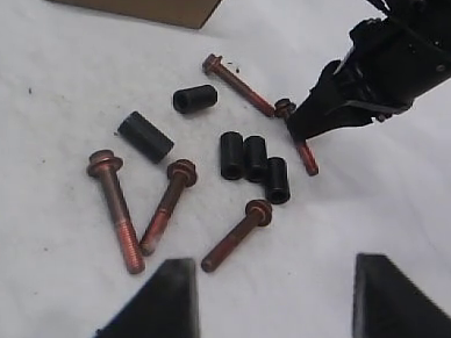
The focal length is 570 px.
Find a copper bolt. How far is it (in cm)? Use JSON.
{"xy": [104, 165], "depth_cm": 33.1}
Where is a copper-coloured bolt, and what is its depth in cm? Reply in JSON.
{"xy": [181, 171], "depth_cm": 36.6}
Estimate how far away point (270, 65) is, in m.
0.553
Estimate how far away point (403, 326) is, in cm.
8.7
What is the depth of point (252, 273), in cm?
36.2
